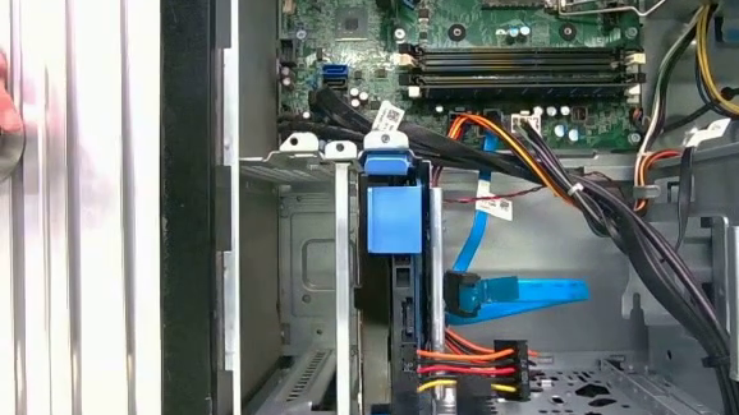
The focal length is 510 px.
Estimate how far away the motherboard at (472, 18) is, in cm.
34.5
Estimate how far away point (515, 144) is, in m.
0.289
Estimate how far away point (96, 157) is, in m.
0.360
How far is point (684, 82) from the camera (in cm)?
35.0
